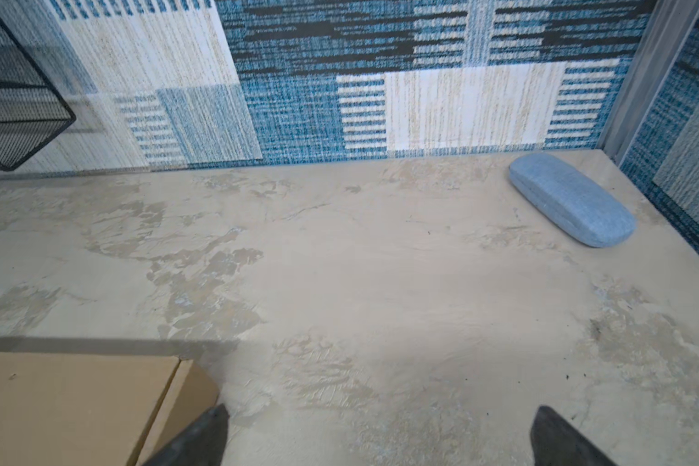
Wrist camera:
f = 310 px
the box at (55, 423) left-right offset from the fingertips (cm; use signs: + is right) = -20
